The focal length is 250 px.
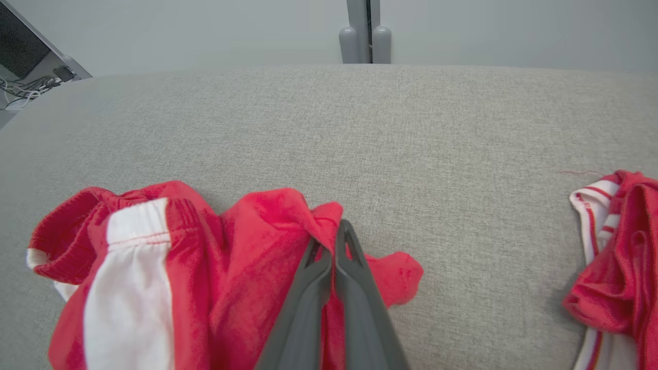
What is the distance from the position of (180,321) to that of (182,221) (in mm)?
37

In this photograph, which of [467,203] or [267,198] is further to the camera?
[467,203]

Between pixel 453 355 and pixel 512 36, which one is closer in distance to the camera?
pixel 453 355

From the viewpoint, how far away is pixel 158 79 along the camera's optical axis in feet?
1.147

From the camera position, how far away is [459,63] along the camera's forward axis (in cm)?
54.3

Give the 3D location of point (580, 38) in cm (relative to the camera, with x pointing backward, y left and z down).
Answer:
(-43.7, -46.5, -30.8)

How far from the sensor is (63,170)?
0.885 ft

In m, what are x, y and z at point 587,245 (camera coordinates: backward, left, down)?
(-0.142, -0.152, 0.023)

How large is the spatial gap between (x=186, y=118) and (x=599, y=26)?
68.5 centimetres

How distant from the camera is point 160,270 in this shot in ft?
0.301

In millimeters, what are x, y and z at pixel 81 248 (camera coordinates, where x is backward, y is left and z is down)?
(-153, 154, 27)

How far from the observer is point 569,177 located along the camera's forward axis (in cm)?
16.7

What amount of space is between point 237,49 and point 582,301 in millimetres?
791

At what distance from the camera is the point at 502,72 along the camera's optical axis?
0.811 ft

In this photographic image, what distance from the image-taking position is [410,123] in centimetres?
21.5

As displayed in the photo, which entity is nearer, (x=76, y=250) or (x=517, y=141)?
(x=76, y=250)

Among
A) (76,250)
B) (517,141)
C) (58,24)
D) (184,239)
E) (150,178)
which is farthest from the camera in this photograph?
(58,24)

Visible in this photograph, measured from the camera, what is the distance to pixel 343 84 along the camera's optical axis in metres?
0.264

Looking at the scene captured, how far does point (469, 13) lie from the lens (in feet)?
1.501

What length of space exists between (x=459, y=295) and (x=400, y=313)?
0.035m

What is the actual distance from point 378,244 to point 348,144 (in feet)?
0.300

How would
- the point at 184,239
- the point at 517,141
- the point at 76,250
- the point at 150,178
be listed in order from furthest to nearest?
the point at 150,178
the point at 517,141
the point at 76,250
the point at 184,239

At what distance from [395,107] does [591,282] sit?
182 millimetres
